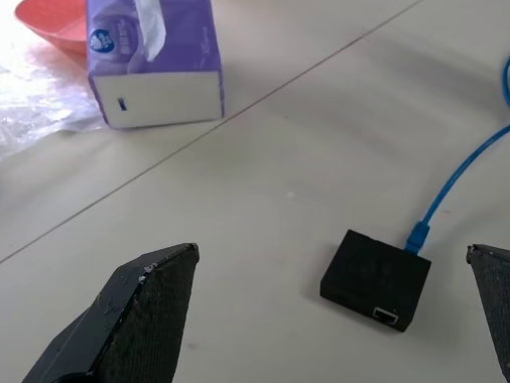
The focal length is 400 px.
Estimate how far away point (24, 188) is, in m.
0.280
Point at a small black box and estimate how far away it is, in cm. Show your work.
Pixel: (374, 278)
Opposite edges: (332, 260), (418, 297)
Span in pixels = sqrt((418 - 332)^2 + (297 - 260)^2) = 94 px
True span: about 5.3 cm
Depth = focal length * true span / span in pixels = 400 * 5.3 / 94 = 22.6 cm
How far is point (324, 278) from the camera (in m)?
0.232
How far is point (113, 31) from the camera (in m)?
0.291
